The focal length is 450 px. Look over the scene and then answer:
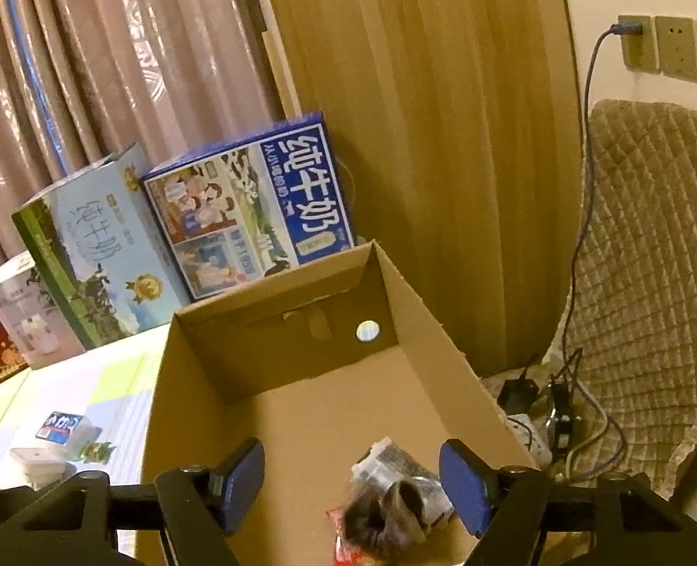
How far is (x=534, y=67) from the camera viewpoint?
0.69 meters

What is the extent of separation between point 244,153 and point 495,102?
42.6 centimetres

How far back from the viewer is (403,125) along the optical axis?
0.71 metres

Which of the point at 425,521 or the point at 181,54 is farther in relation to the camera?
the point at 181,54

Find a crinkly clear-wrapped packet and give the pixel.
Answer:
(399, 469)

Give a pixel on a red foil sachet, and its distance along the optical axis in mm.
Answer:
[350, 554], 282 mm

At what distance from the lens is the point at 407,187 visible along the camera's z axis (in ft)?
2.49

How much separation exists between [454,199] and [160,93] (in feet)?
3.45

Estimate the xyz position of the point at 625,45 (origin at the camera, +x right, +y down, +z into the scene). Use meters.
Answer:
(0.419, -0.383, 0.540)

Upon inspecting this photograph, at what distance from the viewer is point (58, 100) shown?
122.7cm

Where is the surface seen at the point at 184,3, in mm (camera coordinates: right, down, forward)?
(-530, -934, 1228)

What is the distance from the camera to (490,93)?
27.68 inches

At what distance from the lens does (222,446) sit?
1.333ft

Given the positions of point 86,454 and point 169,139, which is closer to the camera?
point 86,454

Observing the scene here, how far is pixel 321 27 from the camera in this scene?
0.62 metres

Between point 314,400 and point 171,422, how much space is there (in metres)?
0.17

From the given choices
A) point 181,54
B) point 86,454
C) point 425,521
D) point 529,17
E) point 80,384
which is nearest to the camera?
point 425,521

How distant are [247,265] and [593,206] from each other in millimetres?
574

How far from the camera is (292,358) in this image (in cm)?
47.2
